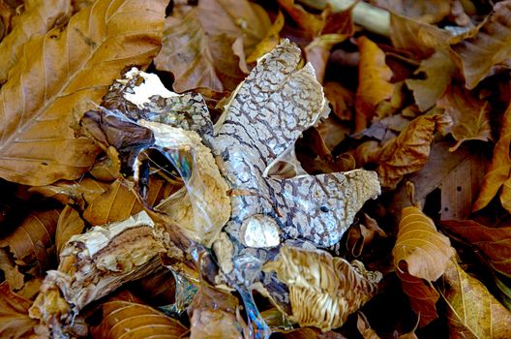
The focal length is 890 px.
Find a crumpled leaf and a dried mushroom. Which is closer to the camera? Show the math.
Crumpled leaf: at (420, 261), depth ~ 41.0 cm
Dried mushroom: at (322, 286), depth ~ 35.9 cm
Depths: 35.9 < 41.0
Closer to the camera: dried mushroom
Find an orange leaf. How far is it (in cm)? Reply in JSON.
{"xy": [371, 81], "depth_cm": 53.0}
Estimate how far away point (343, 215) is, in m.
0.418
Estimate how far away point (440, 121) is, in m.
0.465
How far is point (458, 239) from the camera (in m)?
0.470
